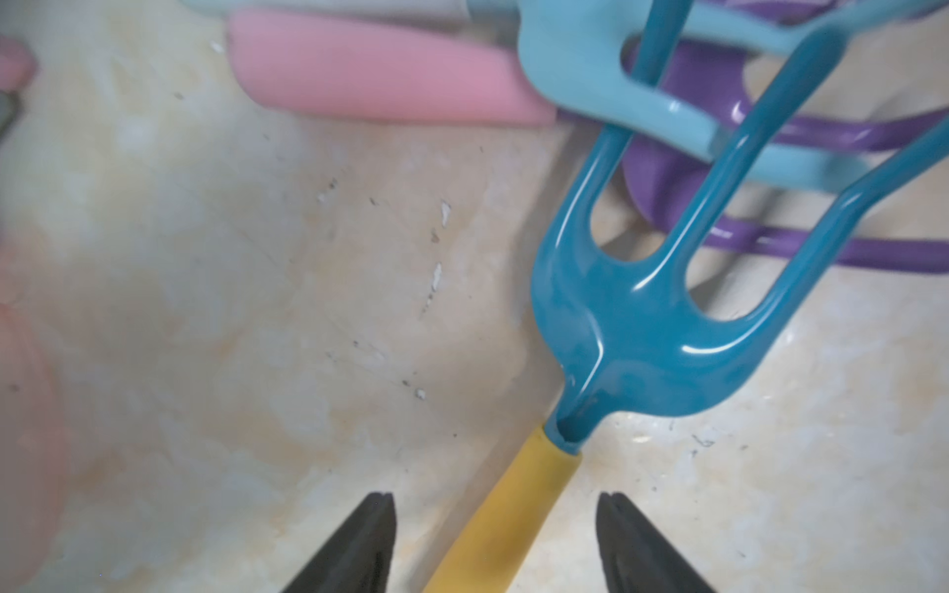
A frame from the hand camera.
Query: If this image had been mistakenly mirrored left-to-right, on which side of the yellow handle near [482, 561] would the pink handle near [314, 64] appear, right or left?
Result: Right.
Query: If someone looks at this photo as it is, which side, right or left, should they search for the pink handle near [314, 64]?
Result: Left.
